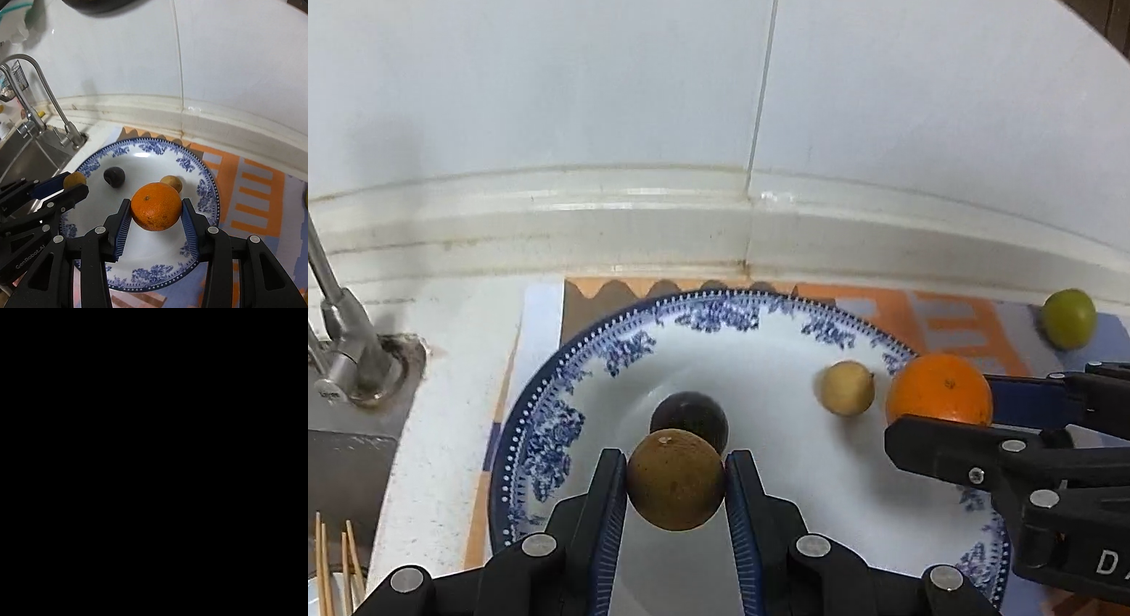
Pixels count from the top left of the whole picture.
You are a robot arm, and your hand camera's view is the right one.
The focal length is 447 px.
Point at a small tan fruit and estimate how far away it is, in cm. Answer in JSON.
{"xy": [846, 389], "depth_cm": 18.5}
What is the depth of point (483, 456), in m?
0.175
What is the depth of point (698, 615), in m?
0.133
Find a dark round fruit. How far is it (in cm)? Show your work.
Location: (697, 416)
Opposite edges: (657, 407), (728, 429)
Apparent size = sqrt((728 - 657)^2 + (429 - 407)^2) = 74 px
True size ≈ 2.9 cm
Distance = focal length * true size / apparent size = 447 * 2.9 / 74 = 17.5 cm
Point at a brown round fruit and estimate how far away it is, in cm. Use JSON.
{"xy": [675, 491], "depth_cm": 11.0}
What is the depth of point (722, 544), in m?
0.153
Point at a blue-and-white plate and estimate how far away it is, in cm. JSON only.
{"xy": [565, 431], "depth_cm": 17.4}
